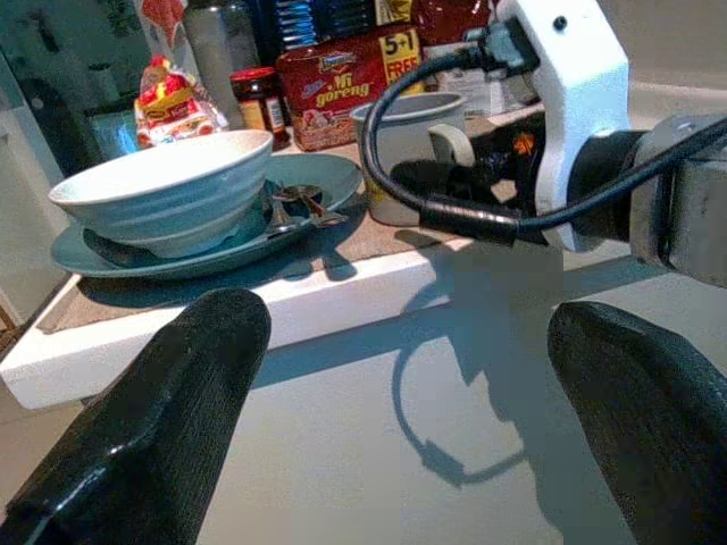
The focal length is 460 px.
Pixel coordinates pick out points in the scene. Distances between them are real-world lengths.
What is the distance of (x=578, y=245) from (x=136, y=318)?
9.57 inches

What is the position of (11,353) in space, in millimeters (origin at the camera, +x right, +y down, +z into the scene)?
(-207, 46, 267)

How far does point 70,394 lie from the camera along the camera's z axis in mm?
271

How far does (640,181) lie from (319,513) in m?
0.358

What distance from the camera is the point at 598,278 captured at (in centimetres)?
32.4

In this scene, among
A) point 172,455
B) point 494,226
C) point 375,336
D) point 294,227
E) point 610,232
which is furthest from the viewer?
point 375,336

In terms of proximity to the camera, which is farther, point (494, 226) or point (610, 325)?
point (494, 226)

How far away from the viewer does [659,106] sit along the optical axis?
43.9cm

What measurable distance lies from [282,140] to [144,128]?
6.59 inches

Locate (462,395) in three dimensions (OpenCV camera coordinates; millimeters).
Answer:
(73, 94, 356)

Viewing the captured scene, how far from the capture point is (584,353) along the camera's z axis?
0.291 ft

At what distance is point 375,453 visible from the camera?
36.9 centimetres

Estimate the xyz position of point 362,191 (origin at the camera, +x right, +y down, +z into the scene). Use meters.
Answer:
(-0.004, -0.070, 0.396)

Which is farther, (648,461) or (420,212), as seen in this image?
(420,212)

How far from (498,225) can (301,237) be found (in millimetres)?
201

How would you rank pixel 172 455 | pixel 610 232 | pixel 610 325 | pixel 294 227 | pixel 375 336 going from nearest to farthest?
pixel 172 455 → pixel 610 325 → pixel 610 232 → pixel 294 227 → pixel 375 336

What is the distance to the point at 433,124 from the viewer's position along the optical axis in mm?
290

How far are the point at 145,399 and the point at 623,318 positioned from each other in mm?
82

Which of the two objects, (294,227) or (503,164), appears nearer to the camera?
(503,164)

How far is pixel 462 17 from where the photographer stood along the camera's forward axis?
0.541 m

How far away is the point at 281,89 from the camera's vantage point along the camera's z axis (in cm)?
59.4

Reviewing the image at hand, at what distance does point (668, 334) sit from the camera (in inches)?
3.02

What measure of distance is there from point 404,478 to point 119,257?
28.4cm
